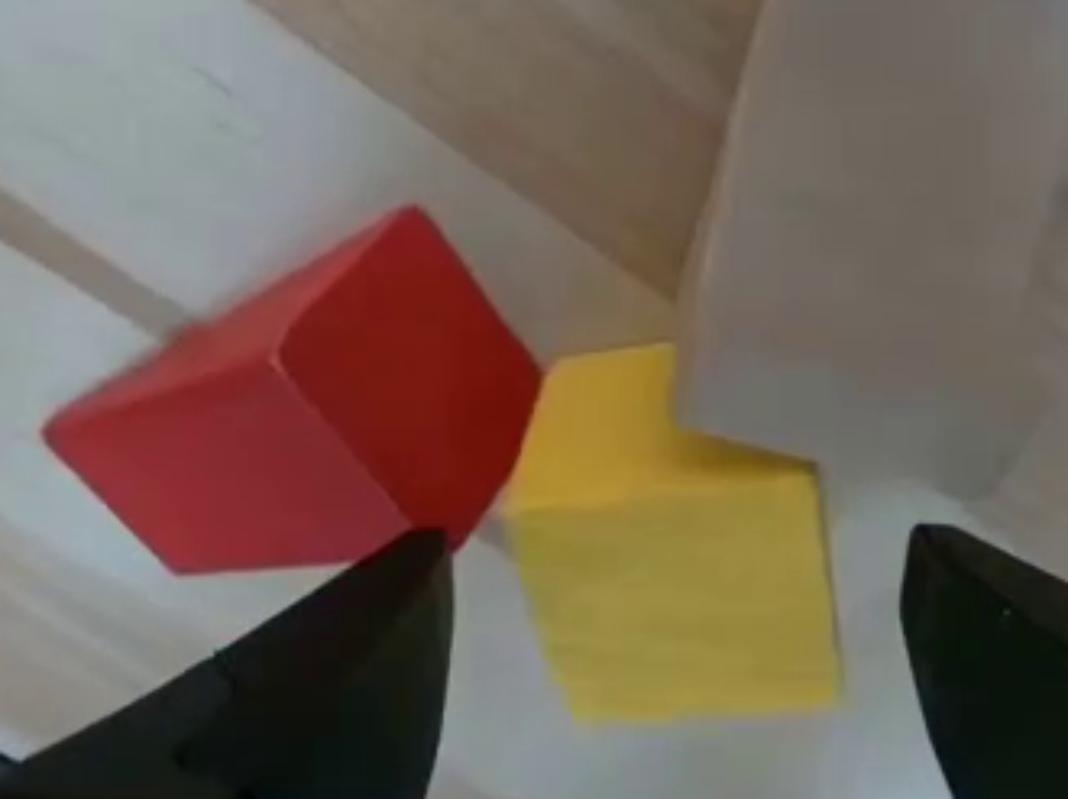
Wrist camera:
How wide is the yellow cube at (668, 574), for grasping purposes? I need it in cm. About 2.9 cm, judging by the image.
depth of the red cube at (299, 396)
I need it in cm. About 10.0 cm.
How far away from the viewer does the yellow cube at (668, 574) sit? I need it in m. Somewhere near 0.101 m.
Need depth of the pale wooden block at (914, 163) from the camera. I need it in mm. It's about 89 mm away.
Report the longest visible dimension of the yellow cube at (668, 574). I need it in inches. My estimate is 1.6 in.
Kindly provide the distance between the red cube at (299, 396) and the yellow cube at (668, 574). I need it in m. My estimate is 0.039 m.
